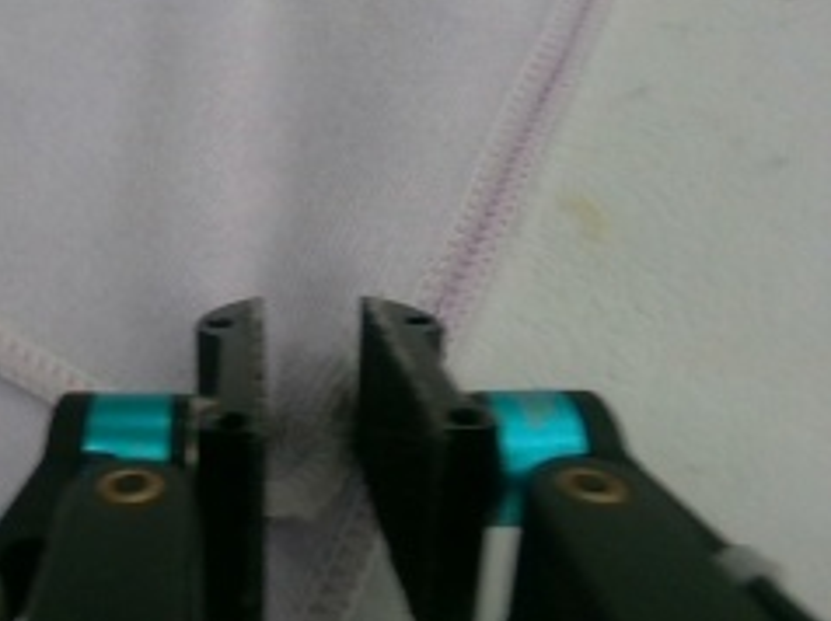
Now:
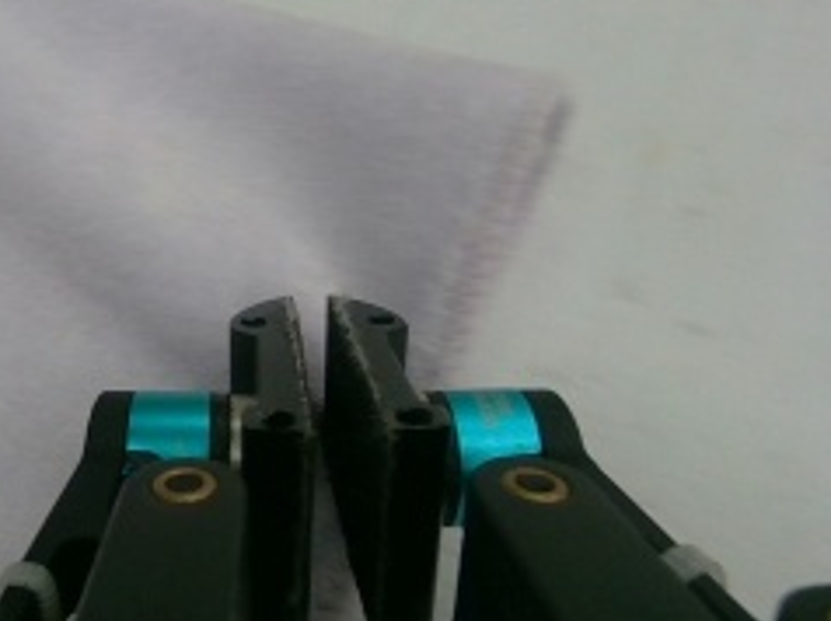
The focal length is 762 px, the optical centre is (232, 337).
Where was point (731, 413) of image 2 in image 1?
[819, 46]
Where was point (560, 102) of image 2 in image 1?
out of view
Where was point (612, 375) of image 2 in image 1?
[724, 27]
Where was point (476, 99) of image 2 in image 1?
out of view
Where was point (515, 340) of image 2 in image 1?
[645, 9]
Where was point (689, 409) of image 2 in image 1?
[786, 45]
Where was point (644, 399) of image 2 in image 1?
[750, 40]
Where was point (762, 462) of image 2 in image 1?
out of view
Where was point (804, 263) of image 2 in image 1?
out of view
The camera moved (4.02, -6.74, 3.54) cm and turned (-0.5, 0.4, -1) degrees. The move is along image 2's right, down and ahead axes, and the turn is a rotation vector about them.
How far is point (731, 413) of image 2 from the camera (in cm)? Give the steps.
Match in image 1: (819, 46)
Lens distortion: small
Without the rotation = (819, 46) rotated by (0.5, -0.4, 1) degrees = (818, 50)
Shift in y = 50 − 413 = -363 px
Pixels from centre = 50 − 337 = -287 px
Depth = (focal length × move down − pixels from centre × move ahead) ÷ shift = (762 × (-6.74) − (-287) × 3.54) ÷ (-363) = (-5135.88 − (-1015.98)) ÷ (-363) = -4119.9 ÷ (-363) = 11.3 cm
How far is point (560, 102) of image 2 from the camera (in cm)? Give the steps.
Match in image 1: out of view, so can't triangulate
Depth ≈ 14.2 cm
